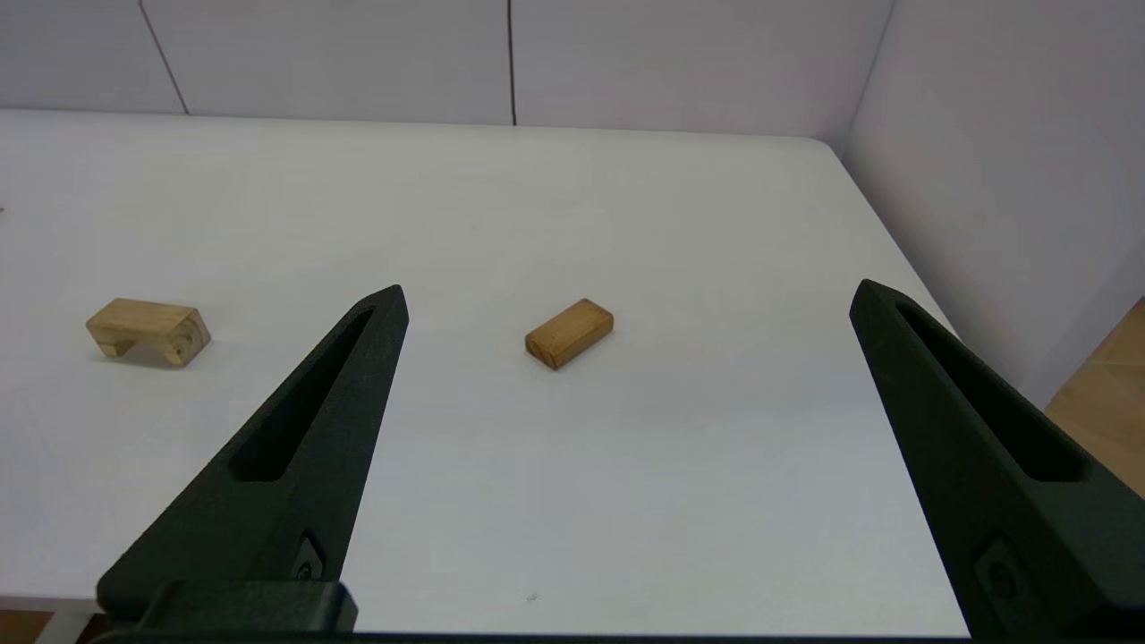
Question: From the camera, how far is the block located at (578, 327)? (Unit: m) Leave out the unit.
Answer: 0.39

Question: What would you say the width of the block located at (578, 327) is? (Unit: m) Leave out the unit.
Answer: 0.03

